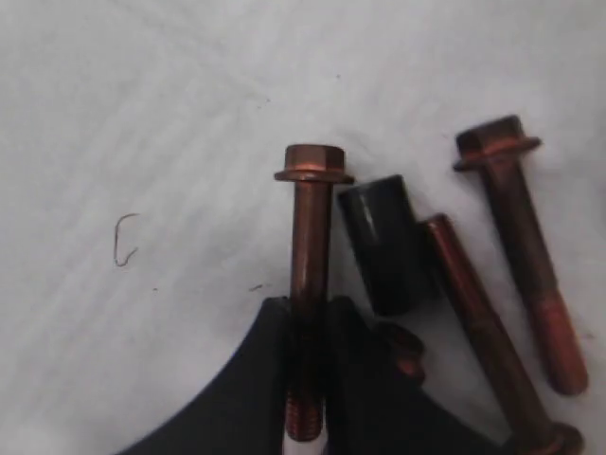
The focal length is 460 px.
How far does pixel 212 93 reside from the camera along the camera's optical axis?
0.133m

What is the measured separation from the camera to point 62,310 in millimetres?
148

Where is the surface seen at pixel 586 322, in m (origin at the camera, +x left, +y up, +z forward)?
(-0.073, -0.030, 0.122)

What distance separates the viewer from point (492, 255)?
0.409 ft

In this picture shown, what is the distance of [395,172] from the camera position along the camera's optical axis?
0.414ft

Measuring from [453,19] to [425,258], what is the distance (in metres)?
0.061

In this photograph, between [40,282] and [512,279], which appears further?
[40,282]

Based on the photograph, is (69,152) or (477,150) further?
(69,152)

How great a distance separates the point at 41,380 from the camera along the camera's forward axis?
5.99 inches

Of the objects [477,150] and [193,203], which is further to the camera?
[193,203]

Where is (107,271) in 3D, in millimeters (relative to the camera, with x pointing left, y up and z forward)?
(61, -20, 144)

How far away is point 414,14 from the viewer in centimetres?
12.1

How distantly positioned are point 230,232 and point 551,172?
0.088m

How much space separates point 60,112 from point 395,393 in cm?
12.5

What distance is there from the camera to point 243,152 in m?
0.133

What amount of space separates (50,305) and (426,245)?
0.118 m

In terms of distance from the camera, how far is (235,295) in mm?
138
